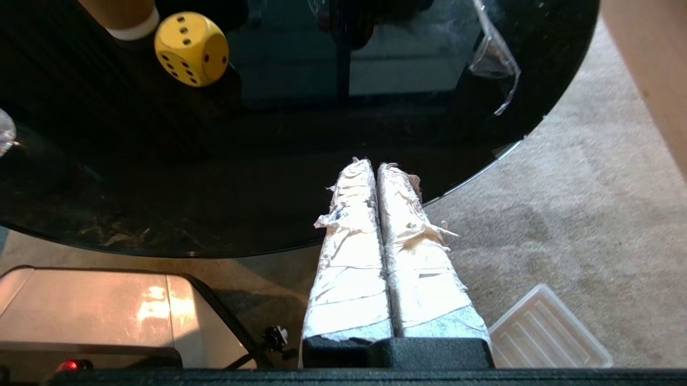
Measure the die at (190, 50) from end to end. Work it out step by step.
True span ≈ 6.7 cm
Opposite edges: (168, 73), (216, 25)
Span in pixels = √((216 − 168)² + (73 − 25)²) = 68 px
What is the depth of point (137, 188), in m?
0.309
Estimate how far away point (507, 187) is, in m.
0.770
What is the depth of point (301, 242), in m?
0.296
